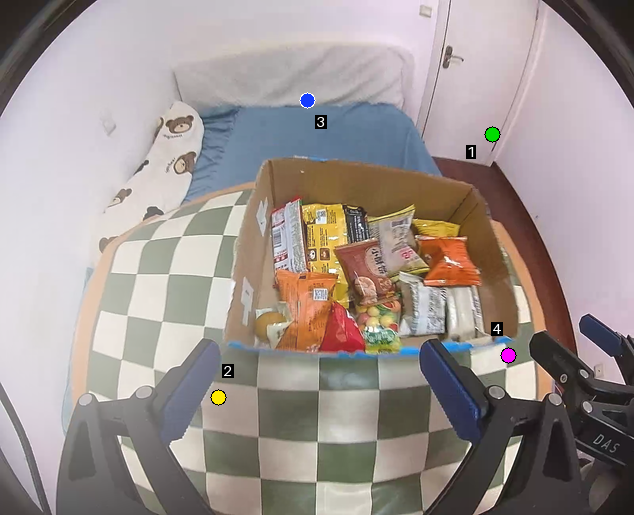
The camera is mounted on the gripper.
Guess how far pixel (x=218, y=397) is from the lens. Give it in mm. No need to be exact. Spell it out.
Two hundred seventy-one millimetres

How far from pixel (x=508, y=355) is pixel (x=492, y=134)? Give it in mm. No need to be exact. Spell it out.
Two thousand one hundred thirty-one millimetres

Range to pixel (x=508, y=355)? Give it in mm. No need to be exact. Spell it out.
Three hundred seven millimetres

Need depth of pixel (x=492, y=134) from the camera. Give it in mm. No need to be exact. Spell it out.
One thousand five hundred eight millimetres

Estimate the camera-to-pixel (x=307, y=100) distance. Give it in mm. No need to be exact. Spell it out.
One thousand four hundred eleven millimetres

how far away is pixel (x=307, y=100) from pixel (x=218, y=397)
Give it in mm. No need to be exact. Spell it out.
One thousand seven hundred fifty-one millimetres

